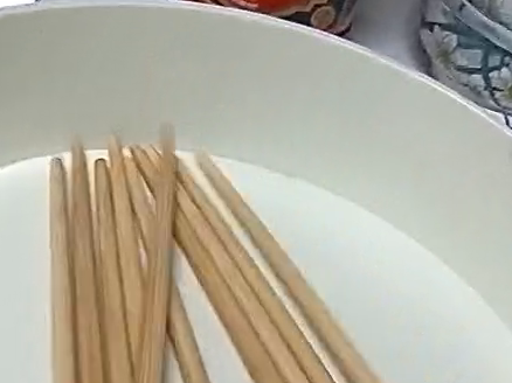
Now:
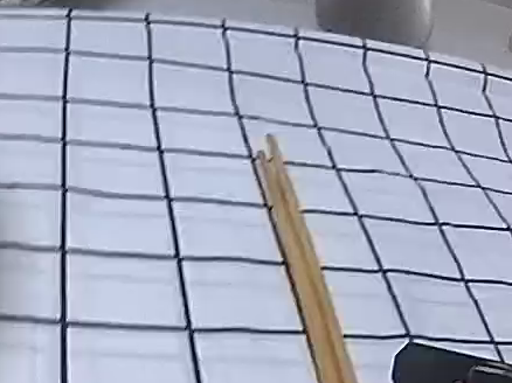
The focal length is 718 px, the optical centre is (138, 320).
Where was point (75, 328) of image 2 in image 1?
out of view
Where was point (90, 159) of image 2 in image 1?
out of view
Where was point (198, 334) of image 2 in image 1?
out of view
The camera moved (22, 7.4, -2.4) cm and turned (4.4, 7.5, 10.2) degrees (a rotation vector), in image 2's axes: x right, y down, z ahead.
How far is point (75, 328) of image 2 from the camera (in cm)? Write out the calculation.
Same point in image 1: out of view, so can't triangulate
Estimated depth ~ 25.7 cm
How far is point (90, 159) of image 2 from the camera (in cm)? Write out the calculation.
Same point in image 1: out of view, so can't triangulate
Estimated depth ~ 32.8 cm
